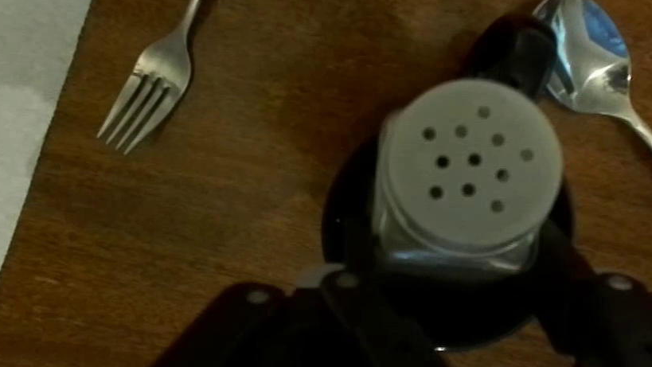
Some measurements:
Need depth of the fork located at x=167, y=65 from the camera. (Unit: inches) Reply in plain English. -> 10.6 in from the camera.
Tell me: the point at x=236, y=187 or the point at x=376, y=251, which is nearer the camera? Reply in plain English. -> That's the point at x=376, y=251.
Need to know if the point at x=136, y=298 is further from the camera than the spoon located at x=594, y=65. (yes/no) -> yes
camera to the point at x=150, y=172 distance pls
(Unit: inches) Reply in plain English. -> It's roughly 11.1 in from the lens.
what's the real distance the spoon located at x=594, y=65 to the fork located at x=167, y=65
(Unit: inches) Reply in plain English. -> I'd say 7.4 in.
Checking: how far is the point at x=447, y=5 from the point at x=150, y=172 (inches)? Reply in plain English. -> Roughly 6.3 in.
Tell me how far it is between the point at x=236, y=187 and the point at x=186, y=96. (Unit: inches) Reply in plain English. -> About 1.9 in, straight-line.
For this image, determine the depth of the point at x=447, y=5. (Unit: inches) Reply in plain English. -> Looks like 10.4 in.
